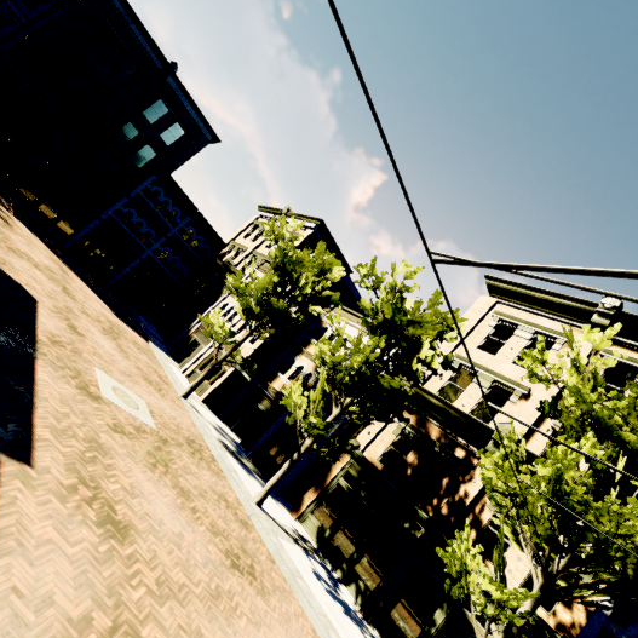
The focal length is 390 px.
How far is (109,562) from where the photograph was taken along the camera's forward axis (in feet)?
18.4

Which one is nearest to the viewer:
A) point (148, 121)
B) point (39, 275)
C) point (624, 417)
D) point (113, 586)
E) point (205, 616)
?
point (113, 586)

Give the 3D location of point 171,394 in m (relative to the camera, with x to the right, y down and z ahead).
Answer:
(-6.81, 3.57, 18.20)

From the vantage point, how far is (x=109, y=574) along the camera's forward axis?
5392 millimetres

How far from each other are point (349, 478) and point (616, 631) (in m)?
9.82

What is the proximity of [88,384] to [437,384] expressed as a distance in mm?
13574

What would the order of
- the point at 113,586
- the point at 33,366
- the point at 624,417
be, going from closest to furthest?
the point at 113,586 → the point at 624,417 → the point at 33,366

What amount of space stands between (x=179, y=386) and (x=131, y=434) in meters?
10.4

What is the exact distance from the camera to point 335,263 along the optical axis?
19.6m

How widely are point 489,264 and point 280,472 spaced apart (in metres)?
12.9

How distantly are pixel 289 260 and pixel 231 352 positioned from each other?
17.9 ft

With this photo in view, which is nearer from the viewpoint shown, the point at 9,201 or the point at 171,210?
the point at 9,201

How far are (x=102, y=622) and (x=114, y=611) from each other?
0.98 feet

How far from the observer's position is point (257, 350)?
22.8 metres

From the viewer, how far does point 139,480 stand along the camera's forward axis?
852cm

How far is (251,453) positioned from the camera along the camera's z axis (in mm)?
19305

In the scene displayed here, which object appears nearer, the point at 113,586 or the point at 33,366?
the point at 113,586

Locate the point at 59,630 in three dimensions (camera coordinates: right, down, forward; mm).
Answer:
(-2799, 3386, 4127)

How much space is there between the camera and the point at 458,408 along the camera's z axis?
50.6 ft

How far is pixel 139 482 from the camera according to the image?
8.43m

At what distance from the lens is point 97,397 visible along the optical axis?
10.6 metres

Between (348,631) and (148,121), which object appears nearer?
(348,631)

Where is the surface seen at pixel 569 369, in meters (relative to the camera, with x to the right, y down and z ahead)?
(6.36, 1.31, 9.41)
